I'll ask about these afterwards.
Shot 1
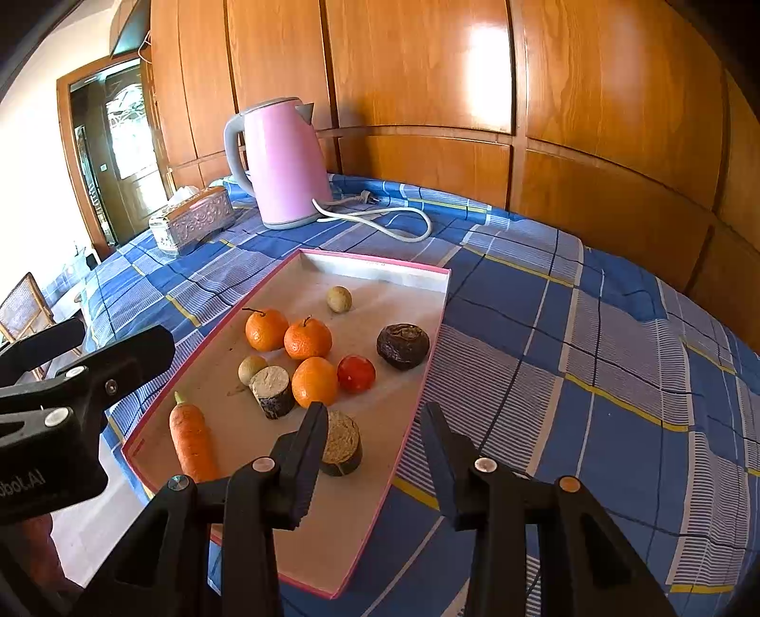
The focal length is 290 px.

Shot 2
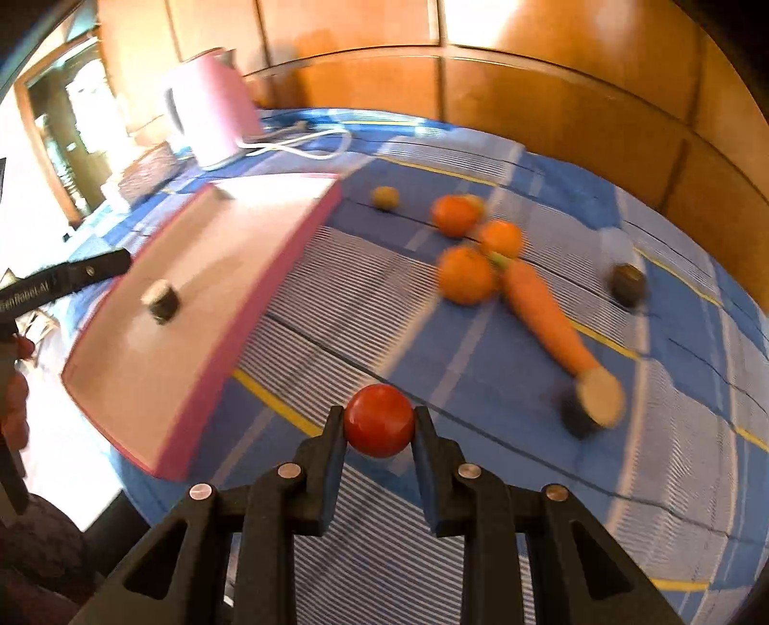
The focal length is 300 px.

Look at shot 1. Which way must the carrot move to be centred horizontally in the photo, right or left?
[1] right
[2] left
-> 1
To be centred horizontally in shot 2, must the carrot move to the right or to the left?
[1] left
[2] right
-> 1
